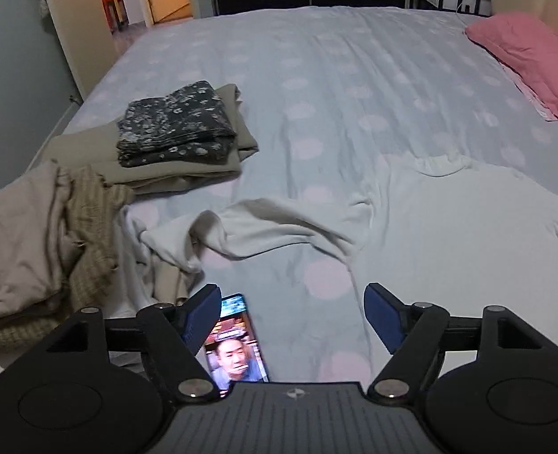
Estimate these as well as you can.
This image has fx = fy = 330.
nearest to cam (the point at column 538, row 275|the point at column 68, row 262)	The point at column 68, row 262
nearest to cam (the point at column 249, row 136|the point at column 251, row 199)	The point at column 251, row 199
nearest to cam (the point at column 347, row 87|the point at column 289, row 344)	The point at column 289, row 344
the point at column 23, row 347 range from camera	26.2 cm
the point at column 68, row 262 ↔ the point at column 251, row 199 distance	34.4 cm
